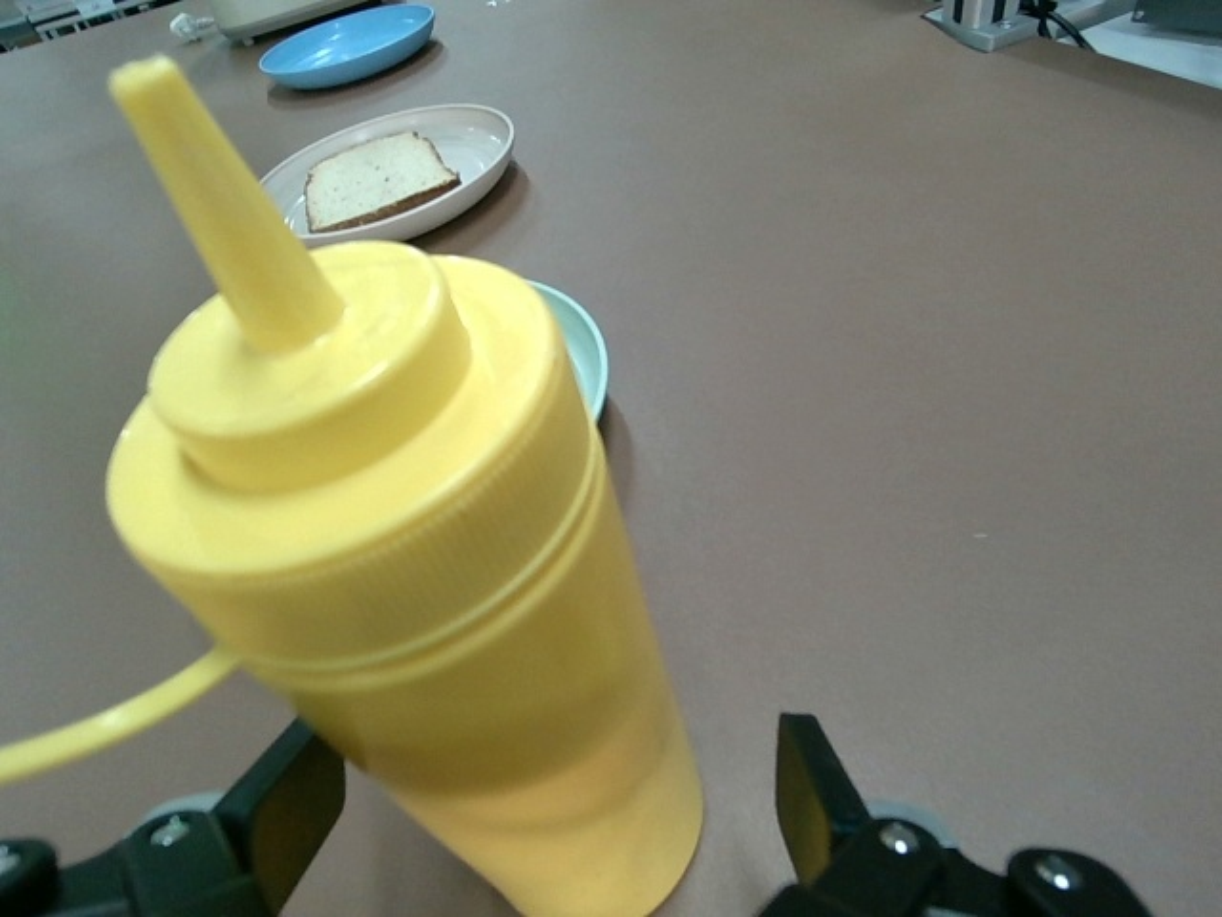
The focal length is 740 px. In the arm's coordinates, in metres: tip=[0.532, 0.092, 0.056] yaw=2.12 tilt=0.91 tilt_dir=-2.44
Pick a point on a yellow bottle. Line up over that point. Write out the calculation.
Yellow bottle: pixel (358, 467)
Spot straight below the gripper: (567, 730)
Gap right in the picture ~ 0.002 m
Gap up in the picture ~ -0.015 m (as if seen from straight overhead; perspective puts the point's pixel above the landing spot)
Picture right, in the arm's axes = (cos(yaw), sin(yaw)) = (cos(2.12), sin(2.12)) = (-0.522, 0.853)
Picture up, in the arm's axes = (-sin(yaw), cos(yaw)) = (-0.853, -0.522)
Move = gap right * picture right + gap up * picture up = 0.002 * (-0.522, 0.853) + (-0.015) * (-0.853, -0.522) = (0.012, 0.010) m
New position = tip + move = (0.532, 0.092) + (0.012, 0.010) = (0.544, 0.102) m
Length of the move = sqrt(0.012**2 + 0.010**2) = 0.016 m
Already lined up (within 0.02 m)? 0.016 < 0.02, so yes
